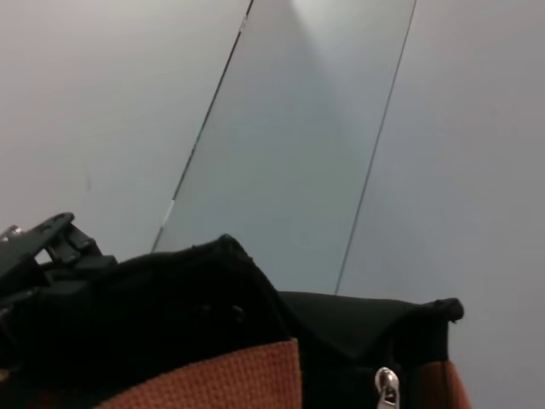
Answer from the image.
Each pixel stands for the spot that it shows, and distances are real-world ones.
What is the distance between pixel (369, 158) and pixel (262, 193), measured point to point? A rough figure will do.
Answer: 0.18 m.
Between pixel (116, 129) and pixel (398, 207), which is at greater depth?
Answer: Pixel (116, 129).
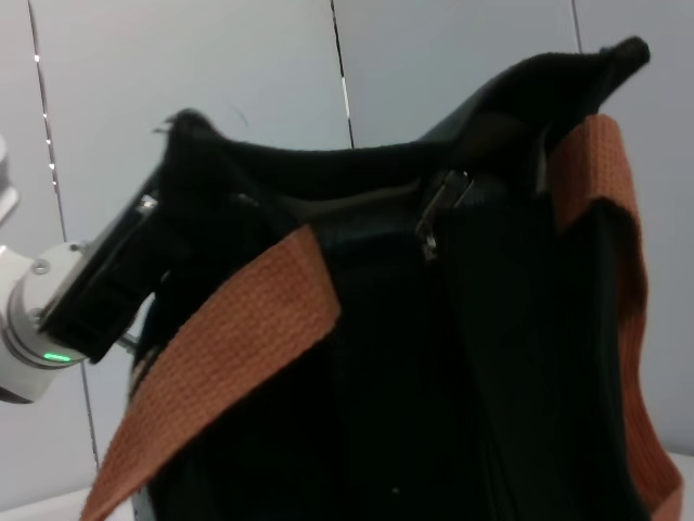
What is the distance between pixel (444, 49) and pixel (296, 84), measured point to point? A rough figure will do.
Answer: 0.24 m.
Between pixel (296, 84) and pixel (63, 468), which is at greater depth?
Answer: Pixel (296, 84).
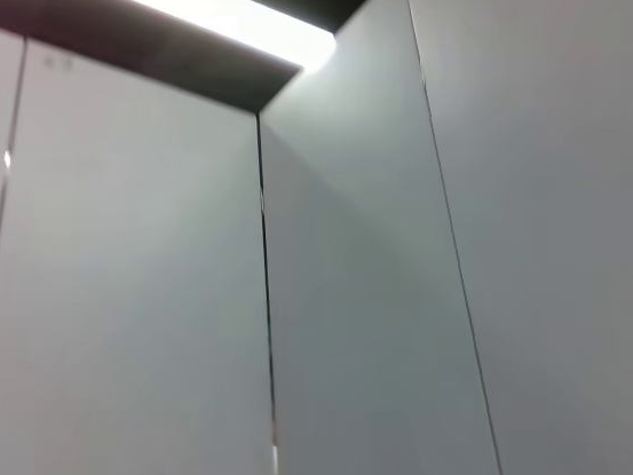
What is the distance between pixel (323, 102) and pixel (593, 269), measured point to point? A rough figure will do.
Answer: 0.54 m.
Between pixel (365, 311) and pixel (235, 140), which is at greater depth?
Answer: Pixel (235, 140).
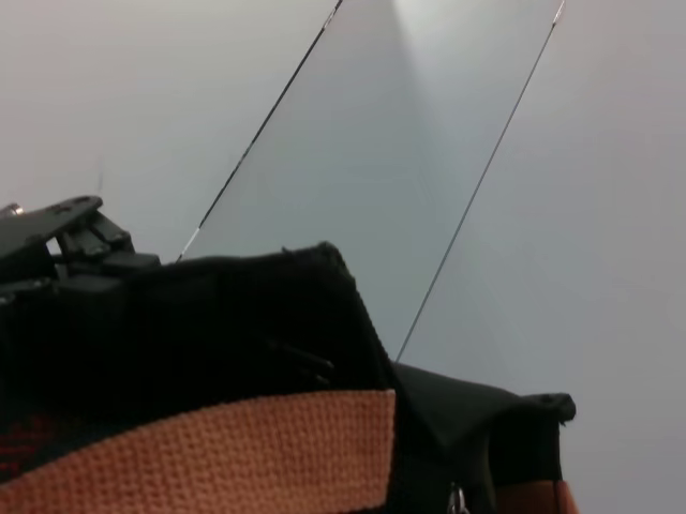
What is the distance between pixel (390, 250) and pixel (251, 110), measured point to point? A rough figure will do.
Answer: 0.36 m.
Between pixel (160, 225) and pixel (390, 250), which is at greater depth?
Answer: Pixel (160, 225).
